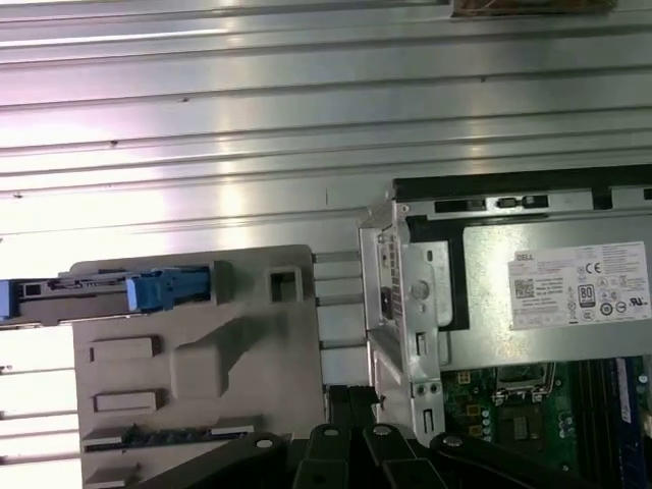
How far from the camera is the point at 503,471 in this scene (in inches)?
3.75

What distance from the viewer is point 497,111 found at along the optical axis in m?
0.385

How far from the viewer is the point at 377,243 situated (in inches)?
14.17

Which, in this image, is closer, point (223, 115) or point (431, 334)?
point (431, 334)

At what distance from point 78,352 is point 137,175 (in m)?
0.168

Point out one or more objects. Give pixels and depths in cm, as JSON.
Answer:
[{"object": "disk", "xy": [133, 288], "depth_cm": 20.5}]

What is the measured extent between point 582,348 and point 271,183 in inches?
10.73

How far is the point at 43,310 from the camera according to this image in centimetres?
21.4

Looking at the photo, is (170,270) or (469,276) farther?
(170,270)

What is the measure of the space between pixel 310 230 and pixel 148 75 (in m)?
0.212

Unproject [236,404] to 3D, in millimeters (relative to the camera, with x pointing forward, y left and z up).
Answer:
(360, 77, -139)

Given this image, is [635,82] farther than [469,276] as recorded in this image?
Yes

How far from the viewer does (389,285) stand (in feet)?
1.052

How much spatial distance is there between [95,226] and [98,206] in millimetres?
19

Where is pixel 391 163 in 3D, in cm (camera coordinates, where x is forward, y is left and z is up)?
(38.0, -6.4, 8.0)

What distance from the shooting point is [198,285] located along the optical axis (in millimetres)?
303

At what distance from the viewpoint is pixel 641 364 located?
0.360 metres

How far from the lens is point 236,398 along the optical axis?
0.360m
